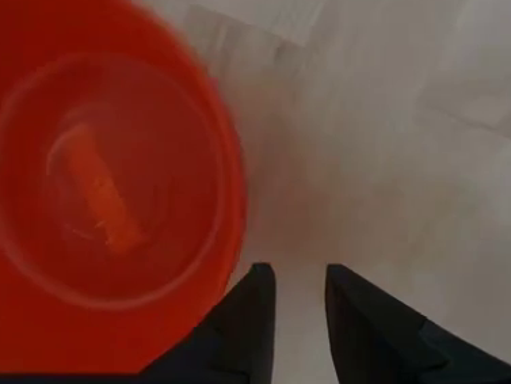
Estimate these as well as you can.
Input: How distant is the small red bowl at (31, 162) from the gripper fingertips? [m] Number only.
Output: 0.117
